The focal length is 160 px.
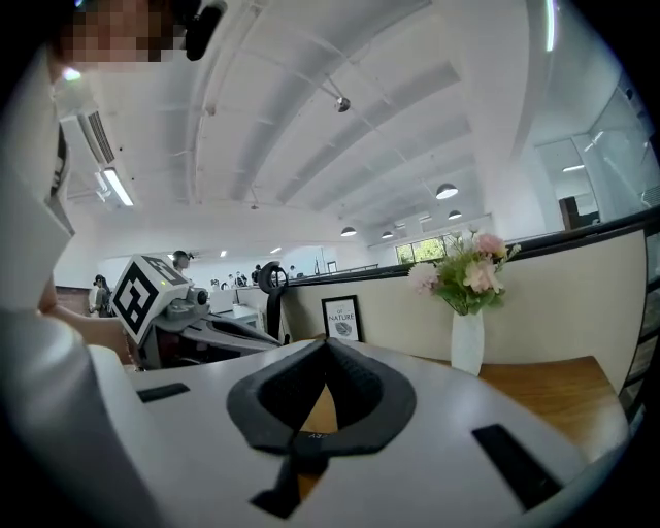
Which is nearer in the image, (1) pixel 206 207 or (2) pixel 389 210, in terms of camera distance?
(1) pixel 206 207

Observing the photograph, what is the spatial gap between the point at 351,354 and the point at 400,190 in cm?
548.9

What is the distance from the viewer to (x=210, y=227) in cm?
351.4

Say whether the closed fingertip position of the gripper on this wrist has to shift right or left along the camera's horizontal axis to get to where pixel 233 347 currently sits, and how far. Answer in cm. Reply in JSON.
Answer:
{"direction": "left", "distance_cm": 8.5}

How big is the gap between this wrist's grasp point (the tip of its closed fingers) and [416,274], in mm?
250

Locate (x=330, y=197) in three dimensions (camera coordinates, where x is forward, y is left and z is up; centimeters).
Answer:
(476.5, -6.2, 202.3)

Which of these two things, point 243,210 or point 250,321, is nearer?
point 250,321

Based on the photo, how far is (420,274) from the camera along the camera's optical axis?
0.270 meters

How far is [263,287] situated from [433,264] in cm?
73.5

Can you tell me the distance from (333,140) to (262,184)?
2078 millimetres

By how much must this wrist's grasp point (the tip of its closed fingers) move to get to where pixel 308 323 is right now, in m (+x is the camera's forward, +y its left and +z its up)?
(0.753, 0.107, -0.311)

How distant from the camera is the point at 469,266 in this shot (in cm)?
20.4

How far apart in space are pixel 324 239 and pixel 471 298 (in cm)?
519.6

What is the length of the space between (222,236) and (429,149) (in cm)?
569.4

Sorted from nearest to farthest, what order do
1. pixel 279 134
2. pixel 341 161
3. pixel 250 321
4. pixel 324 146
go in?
pixel 250 321, pixel 279 134, pixel 324 146, pixel 341 161

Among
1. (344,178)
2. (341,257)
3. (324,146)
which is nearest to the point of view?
(324,146)

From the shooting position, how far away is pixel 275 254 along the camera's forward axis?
475.9 cm

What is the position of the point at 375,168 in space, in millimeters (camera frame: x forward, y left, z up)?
(3634, -1240, 2414)

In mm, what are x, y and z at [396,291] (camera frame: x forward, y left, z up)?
(490, -227, -103)

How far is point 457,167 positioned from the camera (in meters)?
3.275

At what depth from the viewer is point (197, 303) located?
151 mm

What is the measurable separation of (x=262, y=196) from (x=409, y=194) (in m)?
4.749

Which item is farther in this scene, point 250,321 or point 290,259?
point 290,259

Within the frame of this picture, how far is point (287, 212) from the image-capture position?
478.4 cm

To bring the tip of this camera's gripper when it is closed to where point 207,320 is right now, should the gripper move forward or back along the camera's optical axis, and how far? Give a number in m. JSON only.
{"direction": "forward", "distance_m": 0.049}

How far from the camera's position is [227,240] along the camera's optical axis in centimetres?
376.7

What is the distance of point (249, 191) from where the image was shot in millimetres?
3727
